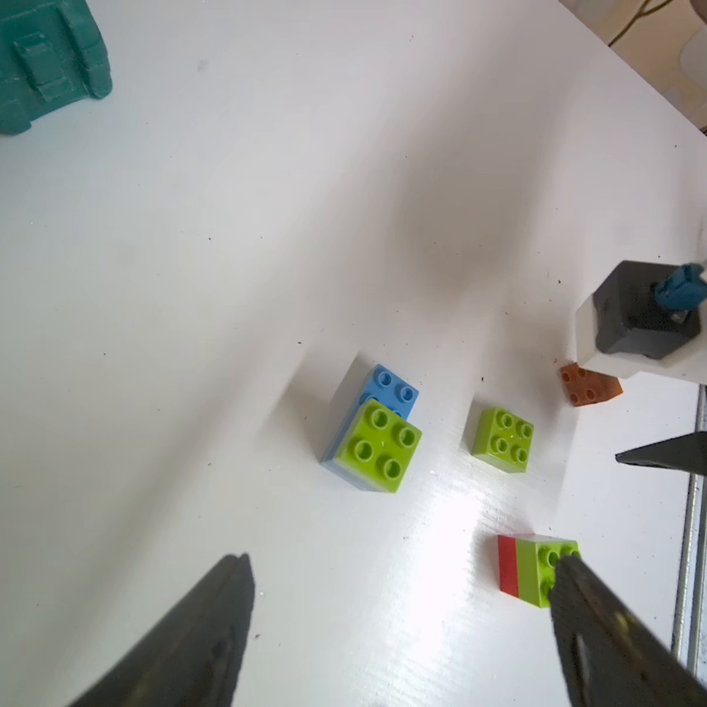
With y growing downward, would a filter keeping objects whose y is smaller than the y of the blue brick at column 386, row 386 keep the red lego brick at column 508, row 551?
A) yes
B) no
B) no
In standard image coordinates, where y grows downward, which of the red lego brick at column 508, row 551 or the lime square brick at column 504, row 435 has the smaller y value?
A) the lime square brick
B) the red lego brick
A) the lime square brick
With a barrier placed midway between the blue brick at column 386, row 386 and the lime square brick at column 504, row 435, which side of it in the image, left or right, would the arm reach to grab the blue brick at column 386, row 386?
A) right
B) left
B) left
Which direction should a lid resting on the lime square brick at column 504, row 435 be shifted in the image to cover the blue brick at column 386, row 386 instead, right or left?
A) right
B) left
B) left
